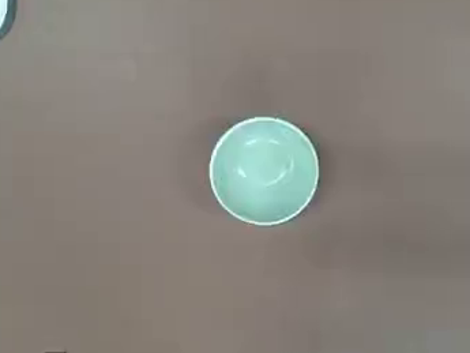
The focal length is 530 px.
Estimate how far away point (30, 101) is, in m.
0.618
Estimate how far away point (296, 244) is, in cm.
65.4
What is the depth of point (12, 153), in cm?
63.0
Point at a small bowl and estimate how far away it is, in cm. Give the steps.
Position in the image: (263, 169)
Endpoints: (209, 171), (319, 171)
Apparent span = 319 − 209 = 110 px
Real span ≈ 12.5 cm
Distance = focal length × real span / apparent span = 530 × 12.5 / 110 = 60.2 cm
